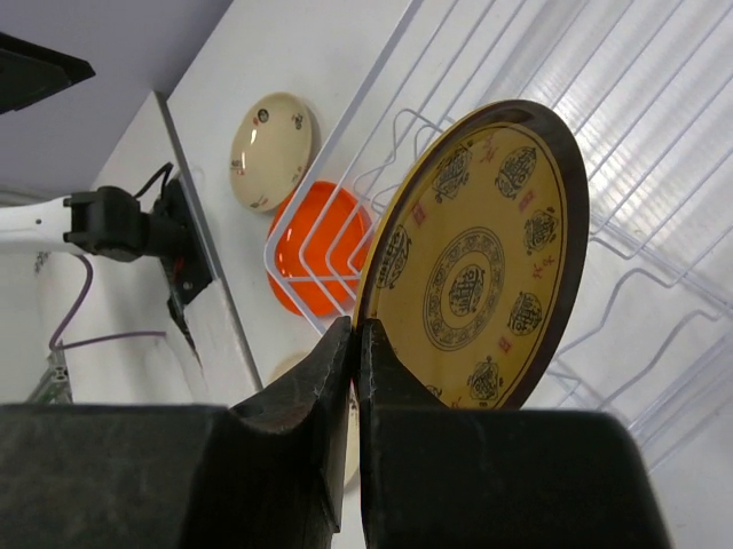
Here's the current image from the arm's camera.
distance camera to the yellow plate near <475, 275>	0.188 meters
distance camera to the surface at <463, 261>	0.181 meters
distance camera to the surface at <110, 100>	0.770 meters
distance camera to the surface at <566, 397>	0.336 meters
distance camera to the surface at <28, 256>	1.068 meters
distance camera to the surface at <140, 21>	0.685 meters
